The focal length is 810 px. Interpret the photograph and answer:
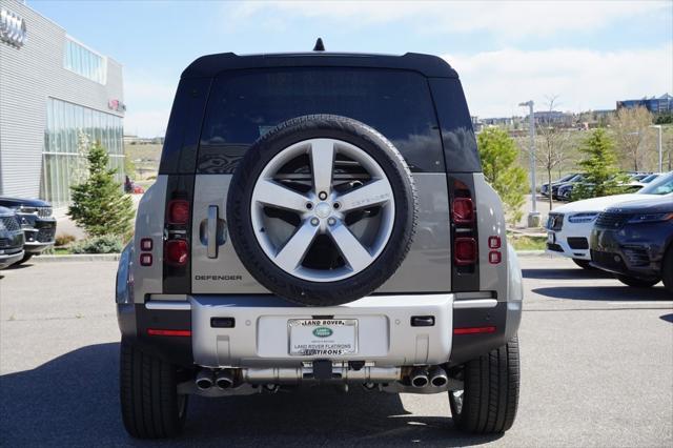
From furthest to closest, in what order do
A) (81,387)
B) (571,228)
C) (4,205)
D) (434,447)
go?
(4,205) → (571,228) → (81,387) → (434,447)

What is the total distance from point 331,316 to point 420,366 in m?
0.59

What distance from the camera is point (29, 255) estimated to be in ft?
49.6

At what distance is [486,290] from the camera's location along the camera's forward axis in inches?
160

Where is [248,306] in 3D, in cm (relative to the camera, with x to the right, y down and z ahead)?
(-42, 40, 387)

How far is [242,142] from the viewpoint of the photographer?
4.04m

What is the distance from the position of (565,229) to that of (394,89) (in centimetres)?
887

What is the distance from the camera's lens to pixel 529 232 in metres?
23.2

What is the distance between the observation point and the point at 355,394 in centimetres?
570

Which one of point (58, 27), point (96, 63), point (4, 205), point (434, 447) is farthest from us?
point (96, 63)

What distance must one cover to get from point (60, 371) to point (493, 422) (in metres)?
3.59

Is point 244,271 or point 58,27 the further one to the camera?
point 58,27

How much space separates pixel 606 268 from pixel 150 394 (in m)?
7.27

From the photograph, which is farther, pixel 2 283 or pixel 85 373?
pixel 2 283

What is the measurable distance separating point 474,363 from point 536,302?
5.79 meters

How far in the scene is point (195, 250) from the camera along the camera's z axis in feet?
13.1

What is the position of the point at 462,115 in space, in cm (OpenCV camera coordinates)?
(64, -55, 409)

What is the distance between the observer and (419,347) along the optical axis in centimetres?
393

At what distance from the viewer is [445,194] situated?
400 cm

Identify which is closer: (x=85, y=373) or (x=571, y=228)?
(x=85, y=373)

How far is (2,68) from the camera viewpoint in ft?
103

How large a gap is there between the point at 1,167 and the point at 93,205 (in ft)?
37.8

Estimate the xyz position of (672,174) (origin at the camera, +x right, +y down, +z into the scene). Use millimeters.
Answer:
(5174, -769, 12414)
